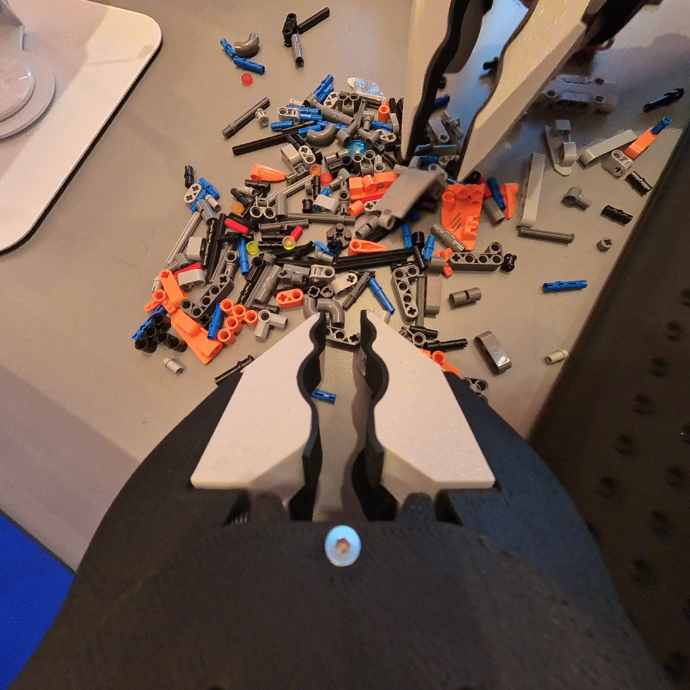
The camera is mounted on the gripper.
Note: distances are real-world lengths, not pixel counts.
<question>From the spot at x=35, y=475, how far is the spot at x=562, y=352?</question>
<answer>29.0 cm.</answer>
<question>What's the as-the-crow-flies distance from the spot at x=459, y=375 to the spot at x=114, y=90?</question>
<answer>31.5 cm.</answer>
<question>Looking at this photo, what's the depth of the spot at x=562, y=352?</question>
<answer>15.9 cm.</answer>
<question>Let me know the depth of the spot at x=459, y=375.</question>
<answer>16.2 cm.</answer>
<question>Compute the depth of the spot at x=15, y=132 in camera coordinates.</question>
<answer>20.1 cm.</answer>
